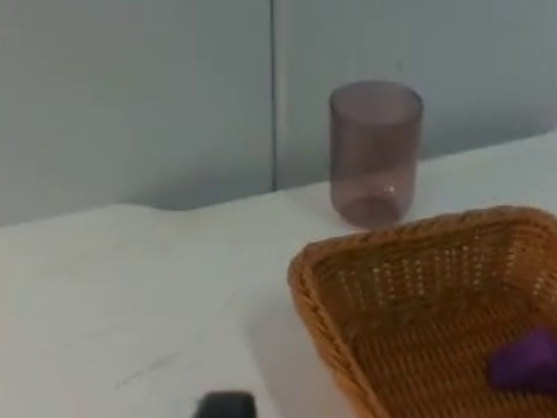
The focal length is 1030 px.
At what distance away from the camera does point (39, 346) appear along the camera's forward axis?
67.5 cm

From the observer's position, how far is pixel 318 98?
0.86 metres

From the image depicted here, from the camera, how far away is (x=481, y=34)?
87.7 cm

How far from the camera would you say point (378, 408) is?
55.5 centimetres

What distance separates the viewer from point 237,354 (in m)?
0.67

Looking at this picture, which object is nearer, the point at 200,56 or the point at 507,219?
the point at 507,219

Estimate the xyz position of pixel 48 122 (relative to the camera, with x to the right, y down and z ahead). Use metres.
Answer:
(-0.175, -0.066, 0.786)

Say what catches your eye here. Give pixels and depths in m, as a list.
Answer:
- block [539, 366]: 0.623 m
- basket [323, 316]: 0.612 m

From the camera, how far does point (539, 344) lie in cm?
63.0

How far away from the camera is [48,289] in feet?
2.38

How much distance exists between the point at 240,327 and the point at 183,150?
0.20 meters

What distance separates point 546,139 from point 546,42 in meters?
0.09

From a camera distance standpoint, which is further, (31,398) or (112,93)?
(112,93)

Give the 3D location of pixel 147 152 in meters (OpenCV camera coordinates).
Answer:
(-0.106, -0.046, 0.833)

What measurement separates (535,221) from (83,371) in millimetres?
310

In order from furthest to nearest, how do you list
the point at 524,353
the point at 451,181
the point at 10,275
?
the point at 451,181 > the point at 10,275 > the point at 524,353

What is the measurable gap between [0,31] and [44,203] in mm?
152

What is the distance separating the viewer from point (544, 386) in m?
0.63
